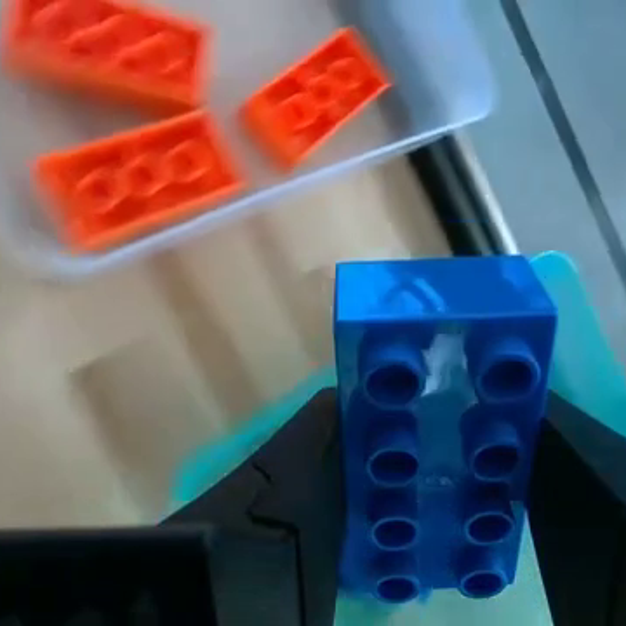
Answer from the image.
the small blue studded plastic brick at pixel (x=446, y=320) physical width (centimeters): 3.0
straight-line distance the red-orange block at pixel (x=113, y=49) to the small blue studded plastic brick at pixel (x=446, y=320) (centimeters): 18.9
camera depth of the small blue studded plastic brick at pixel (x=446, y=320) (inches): 3.0
